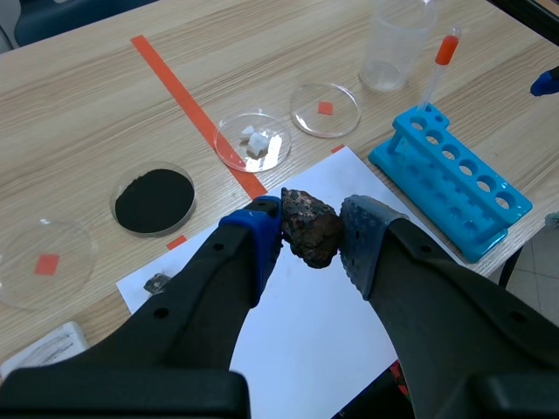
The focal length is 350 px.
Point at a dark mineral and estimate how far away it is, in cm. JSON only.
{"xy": [305, 223], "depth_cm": 13.6}
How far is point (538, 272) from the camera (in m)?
0.983
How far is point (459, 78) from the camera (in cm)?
48.9
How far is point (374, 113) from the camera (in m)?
0.449
